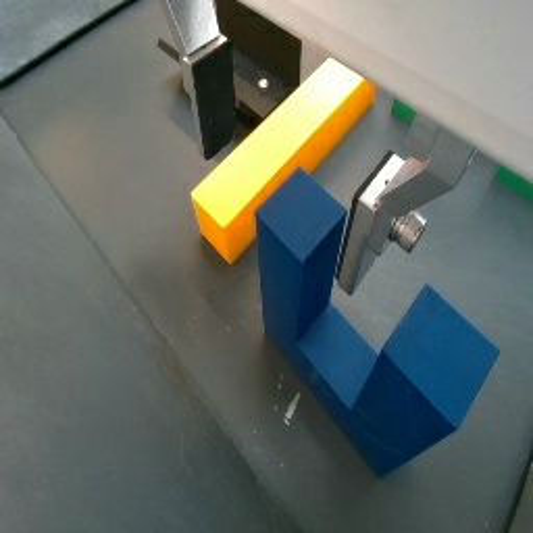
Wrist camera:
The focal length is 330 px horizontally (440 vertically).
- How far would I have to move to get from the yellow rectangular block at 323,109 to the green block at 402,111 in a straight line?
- 94mm.
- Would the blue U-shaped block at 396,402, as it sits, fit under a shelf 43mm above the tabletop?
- No.
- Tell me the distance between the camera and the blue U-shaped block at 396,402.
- 129mm.
